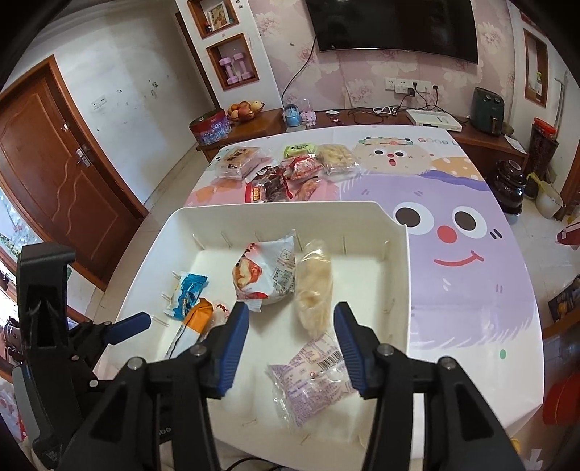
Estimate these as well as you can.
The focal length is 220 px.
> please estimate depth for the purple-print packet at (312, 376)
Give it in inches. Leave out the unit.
6.7
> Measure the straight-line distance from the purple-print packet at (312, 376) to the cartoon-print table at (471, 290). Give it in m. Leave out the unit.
0.220
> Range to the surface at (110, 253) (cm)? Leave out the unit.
163.2
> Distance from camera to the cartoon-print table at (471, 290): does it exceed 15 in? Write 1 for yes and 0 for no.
0
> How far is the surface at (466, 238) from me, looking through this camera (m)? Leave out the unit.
0.248
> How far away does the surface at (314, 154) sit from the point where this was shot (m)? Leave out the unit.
0.429
